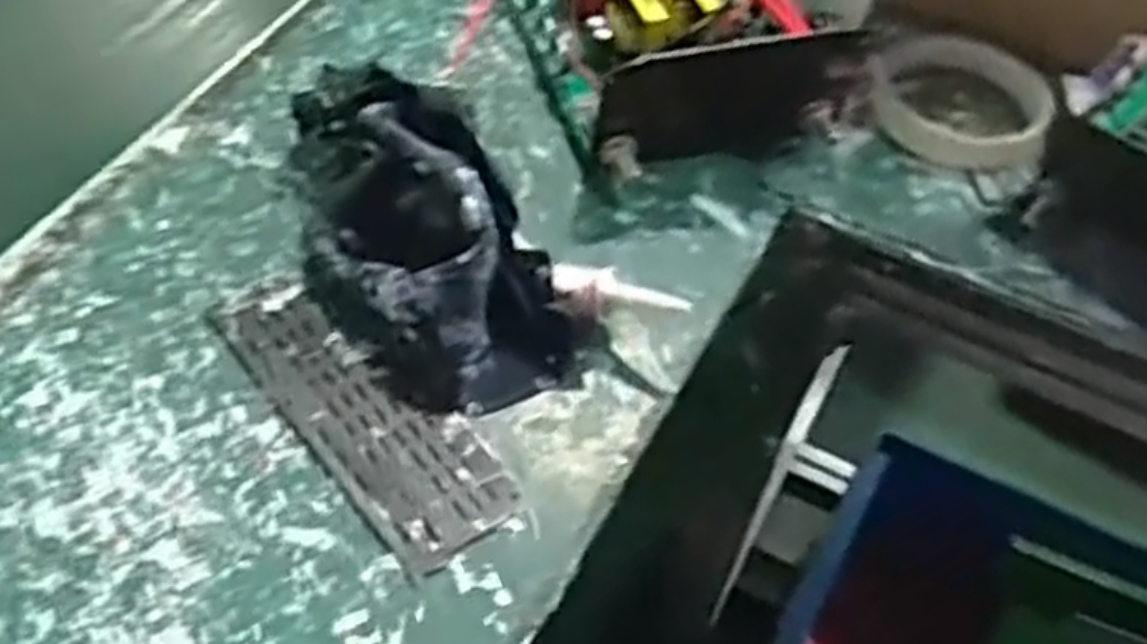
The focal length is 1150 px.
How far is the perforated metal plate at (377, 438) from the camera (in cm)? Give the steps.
Opposite edges: (264, 287), (475, 542)
Physical size ~ 13.6 cm
Size in the image = sqrt((475 - 264)**2 + (542 - 287)**2) = 331 px
Distance = focal length * physical size / size in the image = 1150 * 13.6 / 331 = 47.3 cm
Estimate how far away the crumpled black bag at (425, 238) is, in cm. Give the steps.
Opposite edges: (323, 66), (527, 399)
Physical size ~ 17.2 cm
Size in the image = sqrt((527 - 323)**2 + (399 - 66)**2) = 391 px
Distance = focal length * physical size / size in the image = 1150 * 17.2 / 391 = 50.6 cm
